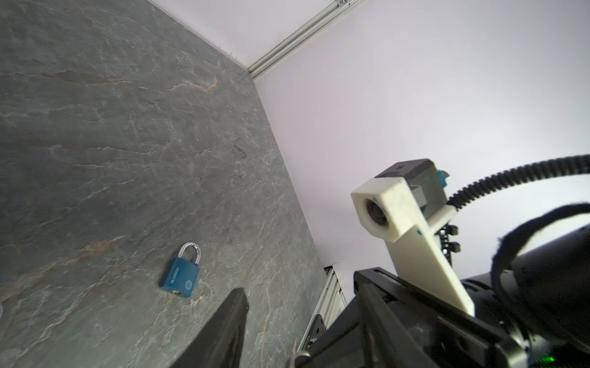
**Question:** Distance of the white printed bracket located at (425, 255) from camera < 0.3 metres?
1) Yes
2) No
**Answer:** 1

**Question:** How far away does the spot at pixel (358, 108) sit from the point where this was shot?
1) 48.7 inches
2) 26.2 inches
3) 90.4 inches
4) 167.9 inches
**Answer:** 2

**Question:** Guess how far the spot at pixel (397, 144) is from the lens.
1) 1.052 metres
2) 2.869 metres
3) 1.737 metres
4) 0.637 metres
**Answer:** 4

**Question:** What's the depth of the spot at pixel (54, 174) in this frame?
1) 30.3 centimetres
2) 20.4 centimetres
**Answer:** 2

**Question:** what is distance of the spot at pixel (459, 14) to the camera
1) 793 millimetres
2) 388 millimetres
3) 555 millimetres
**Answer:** 3

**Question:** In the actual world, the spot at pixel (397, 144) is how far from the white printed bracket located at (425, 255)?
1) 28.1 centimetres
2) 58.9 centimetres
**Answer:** 2

